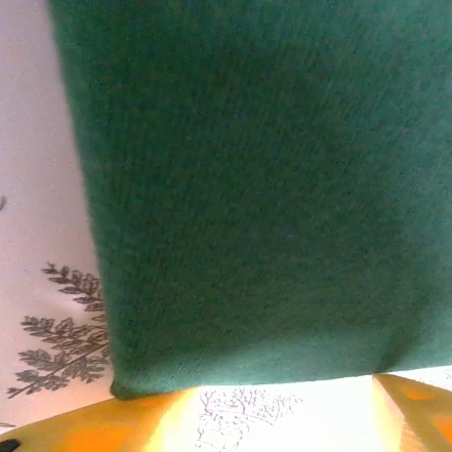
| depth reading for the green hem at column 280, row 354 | 4 inches |
